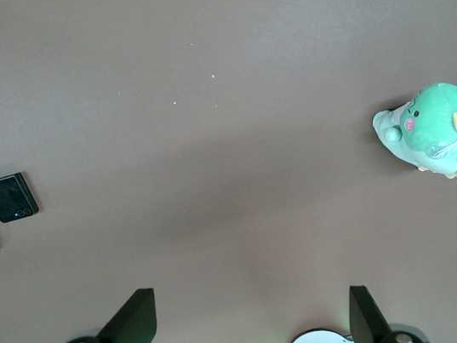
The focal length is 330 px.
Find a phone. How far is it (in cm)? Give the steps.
Location: (17, 197)
Endpoints: (9, 175), (20, 219)
Apparent size = sqrt((20 - 9)^2 + (219 - 175)^2) = 45 px
True size: about 8.7 cm
Distance = focal length * true size / apparent size = 330 * 8.7 / 45 = 63.8 cm
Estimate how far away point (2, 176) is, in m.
0.614
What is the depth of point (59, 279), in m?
0.681
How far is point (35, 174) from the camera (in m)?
0.615
